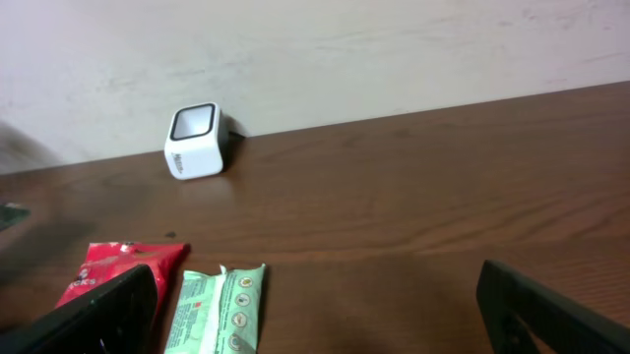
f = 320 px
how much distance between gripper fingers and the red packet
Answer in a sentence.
Distance from the claw tips to the red packet is estimated at 328 millimeters.

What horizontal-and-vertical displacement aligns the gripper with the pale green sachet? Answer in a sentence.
In the wrist camera view, aligning the jaws with the pale green sachet takes a move of 78 millimeters to the left and 138 millimeters down.

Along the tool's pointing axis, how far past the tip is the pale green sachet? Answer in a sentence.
In the pointing direction, the distance still to close between the jaws and the pale green sachet is 110 millimeters.

